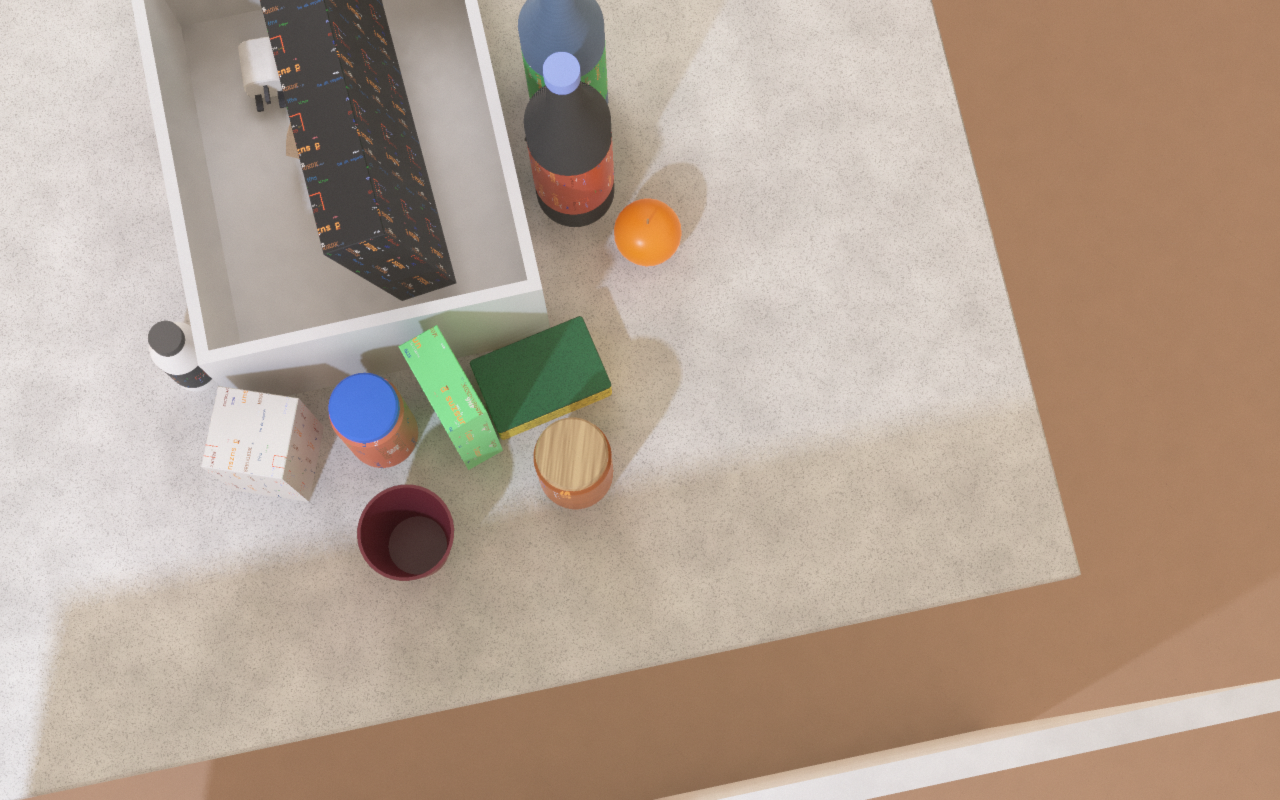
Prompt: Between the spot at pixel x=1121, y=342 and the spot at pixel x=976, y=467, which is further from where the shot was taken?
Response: spot at pixel x=1121, y=342

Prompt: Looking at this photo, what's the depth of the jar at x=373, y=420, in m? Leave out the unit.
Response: 1.58

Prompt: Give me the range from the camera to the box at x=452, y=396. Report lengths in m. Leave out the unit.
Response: 1.52

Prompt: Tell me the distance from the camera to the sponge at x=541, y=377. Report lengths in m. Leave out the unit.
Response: 1.67

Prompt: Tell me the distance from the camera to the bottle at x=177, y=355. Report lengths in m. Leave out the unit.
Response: 1.62

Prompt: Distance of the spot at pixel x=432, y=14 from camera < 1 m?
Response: No.

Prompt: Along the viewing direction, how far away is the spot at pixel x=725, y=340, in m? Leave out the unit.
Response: 1.72

